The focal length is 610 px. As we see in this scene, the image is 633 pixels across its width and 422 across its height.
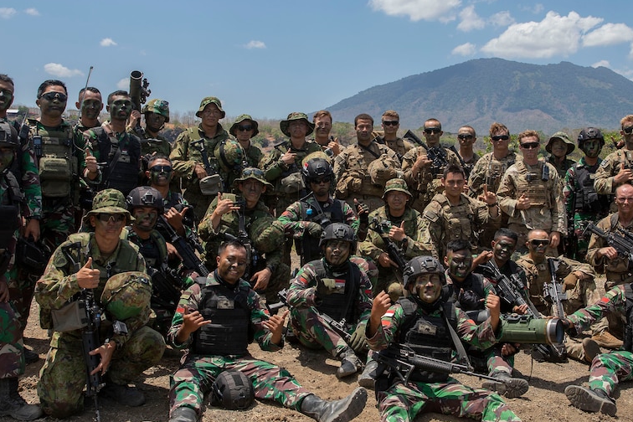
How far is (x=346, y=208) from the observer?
8.07 m

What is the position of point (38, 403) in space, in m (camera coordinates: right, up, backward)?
(-2.52, -1.75, -5.74)

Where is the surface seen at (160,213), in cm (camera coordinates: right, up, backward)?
(-174, -2, -695)

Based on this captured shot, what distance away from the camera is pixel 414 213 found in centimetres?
813

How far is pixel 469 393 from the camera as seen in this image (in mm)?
5463

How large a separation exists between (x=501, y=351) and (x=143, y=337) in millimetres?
3914

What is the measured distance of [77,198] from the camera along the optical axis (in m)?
7.68

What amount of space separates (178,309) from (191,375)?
0.65 m

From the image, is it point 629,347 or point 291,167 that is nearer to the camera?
point 629,347

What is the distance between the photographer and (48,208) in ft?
23.8

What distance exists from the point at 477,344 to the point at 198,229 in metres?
4.30

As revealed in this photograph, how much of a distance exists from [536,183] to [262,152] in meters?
4.19

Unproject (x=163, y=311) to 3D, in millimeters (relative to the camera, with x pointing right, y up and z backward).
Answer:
(-1699, -1114, -6958)

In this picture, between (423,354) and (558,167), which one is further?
(558,167)

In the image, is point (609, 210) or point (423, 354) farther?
point (609, 210)

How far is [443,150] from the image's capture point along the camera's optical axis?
1044cm

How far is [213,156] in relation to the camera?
9.03 meters

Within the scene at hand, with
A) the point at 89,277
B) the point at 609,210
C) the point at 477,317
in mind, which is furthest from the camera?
the point at 609,210

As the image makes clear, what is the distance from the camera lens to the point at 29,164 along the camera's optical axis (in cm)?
625

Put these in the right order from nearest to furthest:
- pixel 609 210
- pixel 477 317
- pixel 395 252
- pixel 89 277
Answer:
pixel 89 277, pixel 477 317, pixel 395 252, pixel 609 210

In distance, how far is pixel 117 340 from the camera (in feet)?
18.5

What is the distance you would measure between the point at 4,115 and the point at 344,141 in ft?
101

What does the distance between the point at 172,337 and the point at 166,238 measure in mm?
1589
